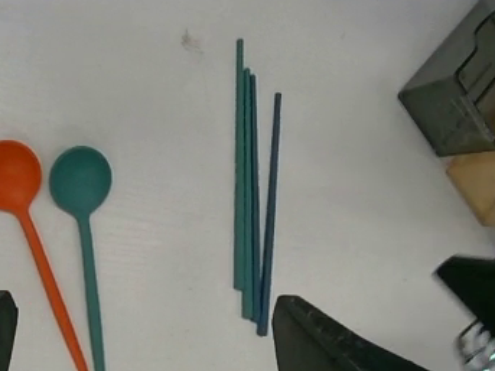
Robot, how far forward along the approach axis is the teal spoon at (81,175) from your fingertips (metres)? The teal spoon at (81,175) is 0.180 m ahead.
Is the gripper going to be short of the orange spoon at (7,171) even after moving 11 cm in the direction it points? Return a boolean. true
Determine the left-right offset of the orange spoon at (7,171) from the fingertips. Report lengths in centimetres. 9.0 cm to the left, roughly.
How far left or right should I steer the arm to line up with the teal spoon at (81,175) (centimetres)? It's 4.8 cm to the left.
